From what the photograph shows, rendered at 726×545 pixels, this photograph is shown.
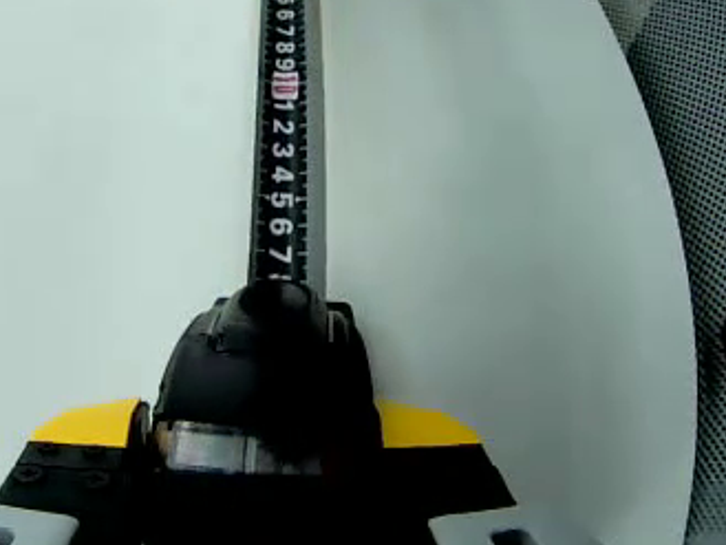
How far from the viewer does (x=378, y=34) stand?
207 millimetres

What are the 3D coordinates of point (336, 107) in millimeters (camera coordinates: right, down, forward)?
(-10, -72, 195)

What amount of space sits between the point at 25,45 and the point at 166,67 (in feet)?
0.325

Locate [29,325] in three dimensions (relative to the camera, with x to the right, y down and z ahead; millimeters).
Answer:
(-136, 28, 159)

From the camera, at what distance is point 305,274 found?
0.557ft

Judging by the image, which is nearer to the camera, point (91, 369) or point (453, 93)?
point (91, 369)

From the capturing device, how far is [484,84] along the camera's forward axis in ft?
0.677

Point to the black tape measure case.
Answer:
[257, 418]

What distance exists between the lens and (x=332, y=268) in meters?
0.180

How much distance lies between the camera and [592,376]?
0.182 metres

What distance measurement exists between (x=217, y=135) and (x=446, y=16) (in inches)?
5.28

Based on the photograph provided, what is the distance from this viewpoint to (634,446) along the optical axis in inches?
7.00

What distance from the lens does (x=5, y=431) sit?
0.481 feet

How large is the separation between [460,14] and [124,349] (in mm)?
227

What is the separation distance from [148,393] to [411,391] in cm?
9.9

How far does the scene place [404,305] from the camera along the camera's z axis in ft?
0.590

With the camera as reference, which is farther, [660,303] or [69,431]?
[660,303]

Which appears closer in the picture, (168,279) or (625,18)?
(168,279)
